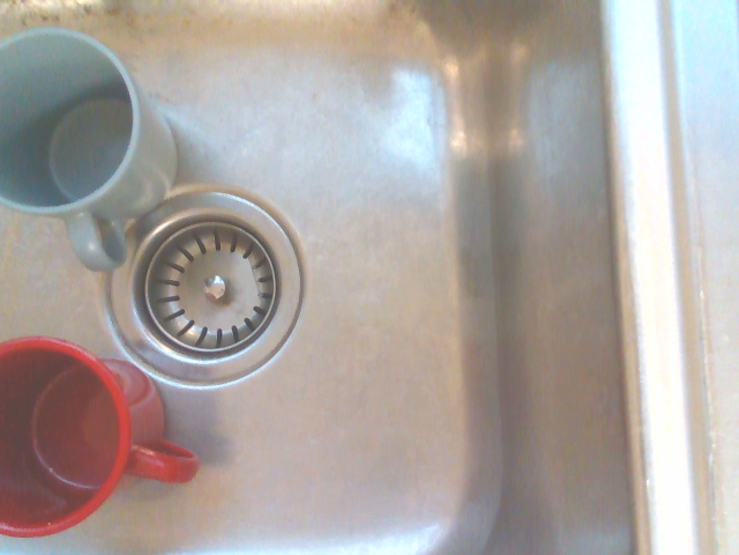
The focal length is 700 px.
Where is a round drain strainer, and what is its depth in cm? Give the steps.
Pixel: (211, 280)
Edge pixels: (145, 298), (275, 276)
Size in the image = √((275 − 145)² + (298 − 276)²) = 132 px
True size ≈ 7.7 cm
Depth = focal length × true size ÷ size in the image = 700 × 7.7 ÷ 132 = 40.8 cm
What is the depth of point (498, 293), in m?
0.393
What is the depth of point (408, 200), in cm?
40.8
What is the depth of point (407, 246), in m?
0.406
